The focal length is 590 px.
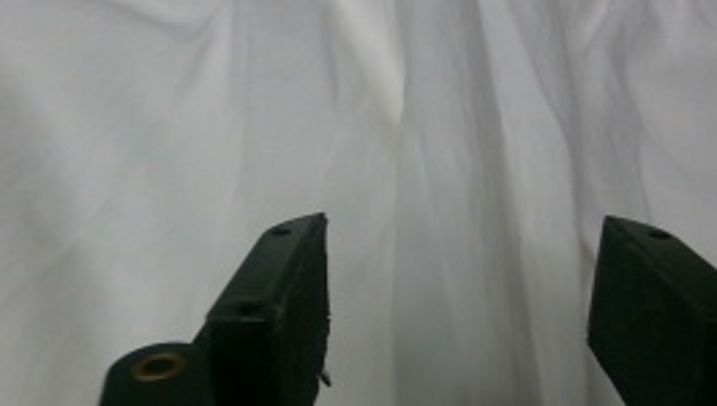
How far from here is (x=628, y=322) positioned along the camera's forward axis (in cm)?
8.5

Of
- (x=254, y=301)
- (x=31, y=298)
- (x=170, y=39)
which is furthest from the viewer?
(x=170, y=39)

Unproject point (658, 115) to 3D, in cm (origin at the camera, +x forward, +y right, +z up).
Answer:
(20.2, 10.5, 3.1)

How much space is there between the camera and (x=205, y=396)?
0.064 meters

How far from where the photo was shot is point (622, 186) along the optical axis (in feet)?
0.602

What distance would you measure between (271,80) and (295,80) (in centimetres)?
1.0

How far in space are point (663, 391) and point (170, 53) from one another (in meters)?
0.240

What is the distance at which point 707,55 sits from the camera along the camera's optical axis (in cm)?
21.6

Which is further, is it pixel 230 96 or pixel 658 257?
pixel 230 96

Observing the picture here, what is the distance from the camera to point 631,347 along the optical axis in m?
0.084

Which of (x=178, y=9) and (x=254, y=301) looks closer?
(x=254, y=301)

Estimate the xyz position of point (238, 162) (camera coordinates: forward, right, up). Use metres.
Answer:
(0.217, -0.042, 0.014)

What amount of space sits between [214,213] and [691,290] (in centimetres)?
16.2

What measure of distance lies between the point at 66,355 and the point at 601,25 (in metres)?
0.225

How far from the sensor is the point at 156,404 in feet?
0.208

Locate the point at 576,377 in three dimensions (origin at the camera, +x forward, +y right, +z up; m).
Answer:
(0.137, 0.053, -0.042)

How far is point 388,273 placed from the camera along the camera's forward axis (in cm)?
17.8

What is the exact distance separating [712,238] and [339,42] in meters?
0.156

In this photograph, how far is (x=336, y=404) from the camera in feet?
0.524

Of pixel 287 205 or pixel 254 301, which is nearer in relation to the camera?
pixel 254 301

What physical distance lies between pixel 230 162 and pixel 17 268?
7.7 centimetres

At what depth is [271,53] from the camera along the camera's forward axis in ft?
0.814

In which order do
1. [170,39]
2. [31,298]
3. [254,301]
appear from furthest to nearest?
[170,39]
[31,298]
[254,301]
